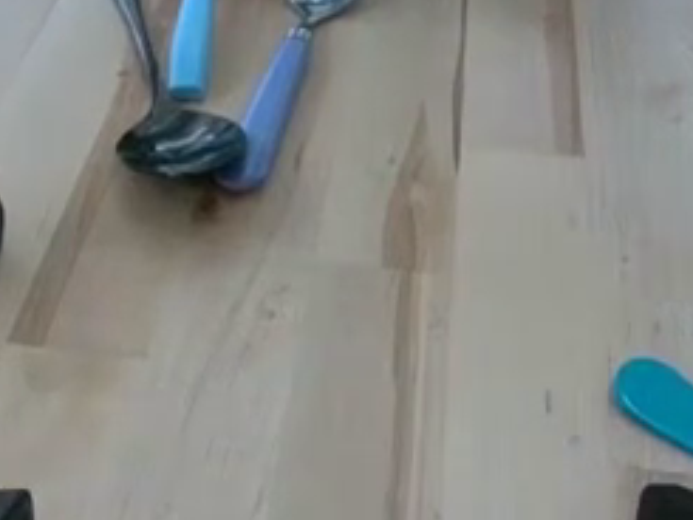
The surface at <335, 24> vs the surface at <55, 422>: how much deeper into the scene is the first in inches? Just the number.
5.7
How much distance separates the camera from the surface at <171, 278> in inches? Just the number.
11.4
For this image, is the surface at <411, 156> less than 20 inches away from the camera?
Yes
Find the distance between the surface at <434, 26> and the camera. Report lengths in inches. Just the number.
15.5
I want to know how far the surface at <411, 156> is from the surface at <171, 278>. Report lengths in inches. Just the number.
3.9
